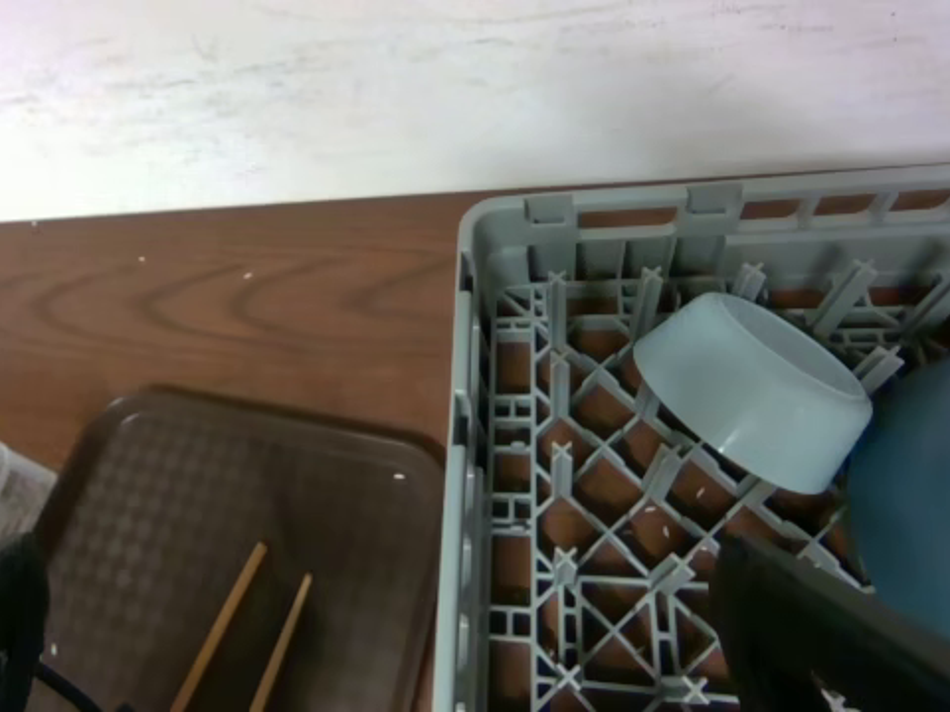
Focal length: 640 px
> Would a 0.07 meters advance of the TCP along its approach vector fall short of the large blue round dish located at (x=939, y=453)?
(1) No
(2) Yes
(2) Yes
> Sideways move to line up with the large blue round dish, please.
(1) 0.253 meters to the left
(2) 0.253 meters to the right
(2) 0.253 meters to the right
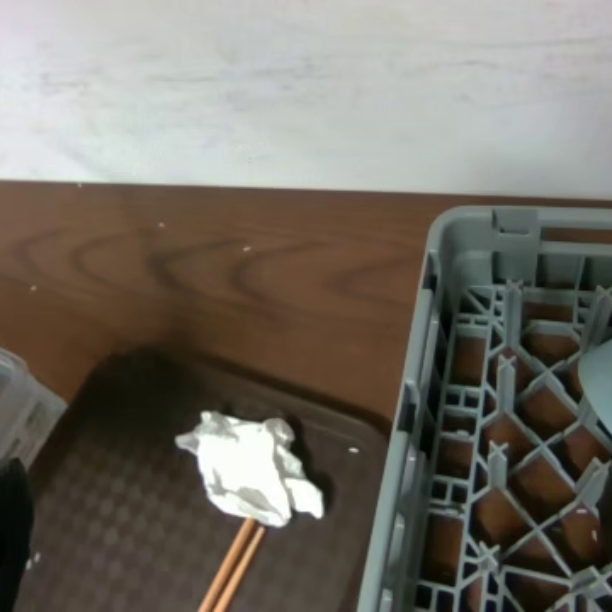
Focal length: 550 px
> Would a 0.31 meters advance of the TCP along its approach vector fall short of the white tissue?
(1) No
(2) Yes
(1) No
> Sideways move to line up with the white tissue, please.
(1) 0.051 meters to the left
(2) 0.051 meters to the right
(1) 0.051 meters to the left
